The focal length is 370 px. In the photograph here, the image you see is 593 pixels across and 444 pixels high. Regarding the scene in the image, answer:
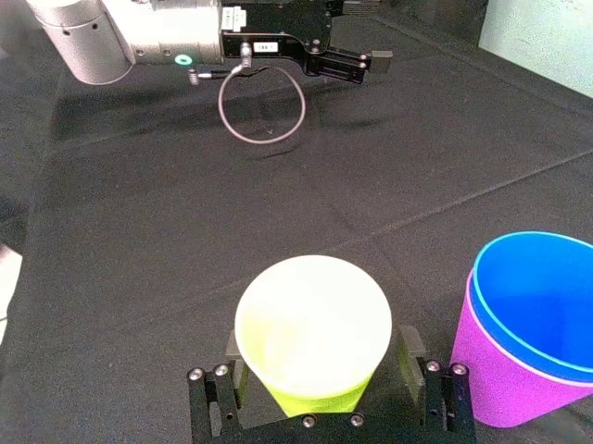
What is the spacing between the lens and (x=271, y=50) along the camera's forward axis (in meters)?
0.324

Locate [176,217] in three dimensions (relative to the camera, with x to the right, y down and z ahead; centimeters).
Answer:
(-10.8, -0.9, 31.8)

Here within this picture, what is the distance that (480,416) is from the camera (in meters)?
0.187

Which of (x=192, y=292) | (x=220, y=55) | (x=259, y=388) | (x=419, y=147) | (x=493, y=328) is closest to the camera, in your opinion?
(x=493, y=328)

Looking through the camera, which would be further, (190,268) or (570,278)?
(190,268)

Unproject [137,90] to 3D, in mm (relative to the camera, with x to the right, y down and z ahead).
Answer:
(-226, -192, 504)

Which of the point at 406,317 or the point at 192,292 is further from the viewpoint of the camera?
the point at 192,292

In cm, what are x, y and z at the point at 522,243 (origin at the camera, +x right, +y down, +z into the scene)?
(10.0, 0.7, 16.3)

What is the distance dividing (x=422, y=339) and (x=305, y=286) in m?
0.100

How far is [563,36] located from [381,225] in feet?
2.258

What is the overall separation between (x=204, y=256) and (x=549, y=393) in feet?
0.749

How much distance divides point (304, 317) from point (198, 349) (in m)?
0.094

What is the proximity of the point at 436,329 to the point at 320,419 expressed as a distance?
5.35 inches

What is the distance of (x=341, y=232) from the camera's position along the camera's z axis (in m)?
0.294

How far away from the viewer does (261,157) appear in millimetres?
374

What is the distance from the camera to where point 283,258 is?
0.915 feet

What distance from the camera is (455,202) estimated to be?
0.311m

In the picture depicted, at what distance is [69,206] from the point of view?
0.336 metres

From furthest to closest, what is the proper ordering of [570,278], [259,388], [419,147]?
1. [419,147]
2. [259,388]
3. [570,278]

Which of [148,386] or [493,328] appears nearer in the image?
[493,328]

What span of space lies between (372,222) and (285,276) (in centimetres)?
14.5

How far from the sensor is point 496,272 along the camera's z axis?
6.81 inches

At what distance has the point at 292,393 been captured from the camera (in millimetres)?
141
